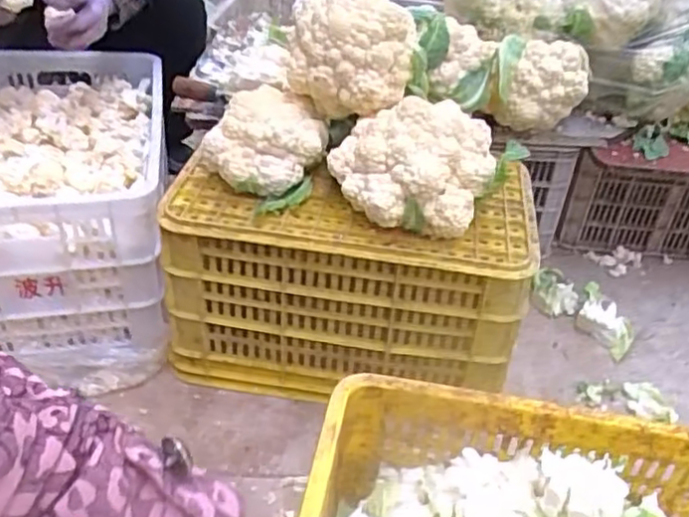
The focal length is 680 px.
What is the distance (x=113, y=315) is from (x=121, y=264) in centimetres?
10.1

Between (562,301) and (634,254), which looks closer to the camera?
(562,301)

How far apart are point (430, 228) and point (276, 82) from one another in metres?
0.400

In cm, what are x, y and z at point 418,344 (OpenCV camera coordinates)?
(10.4, 12.2, 95.3)

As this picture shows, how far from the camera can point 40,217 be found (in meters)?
0.937

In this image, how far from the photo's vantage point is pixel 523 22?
113.7 centimetres

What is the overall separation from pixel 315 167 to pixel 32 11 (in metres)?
0.543

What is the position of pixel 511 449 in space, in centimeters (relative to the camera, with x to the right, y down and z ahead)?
(17.7, 20.3, 70.9)

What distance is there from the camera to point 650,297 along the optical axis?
1.335 metres

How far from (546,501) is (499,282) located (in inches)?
12.48

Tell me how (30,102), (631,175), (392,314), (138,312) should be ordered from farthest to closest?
1. (631,175)
2. (30,102)
3. (138,312)
4. (392,314)

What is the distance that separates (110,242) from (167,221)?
122 millimetres

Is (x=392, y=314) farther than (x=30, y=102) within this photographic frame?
No

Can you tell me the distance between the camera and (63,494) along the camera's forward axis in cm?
32.6

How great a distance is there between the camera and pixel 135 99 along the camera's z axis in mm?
1268

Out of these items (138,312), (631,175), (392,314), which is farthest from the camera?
(631,175)

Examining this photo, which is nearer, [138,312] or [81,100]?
[138,312]

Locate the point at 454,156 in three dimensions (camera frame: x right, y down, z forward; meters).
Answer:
(0.143, -0.132, 0.870)

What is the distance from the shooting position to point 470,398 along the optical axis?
2.245 feet

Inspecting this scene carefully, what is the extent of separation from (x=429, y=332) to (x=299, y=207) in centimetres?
25.0

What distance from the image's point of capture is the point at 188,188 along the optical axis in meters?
0.968

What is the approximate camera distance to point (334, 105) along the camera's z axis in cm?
95.5

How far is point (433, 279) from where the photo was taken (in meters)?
0.891
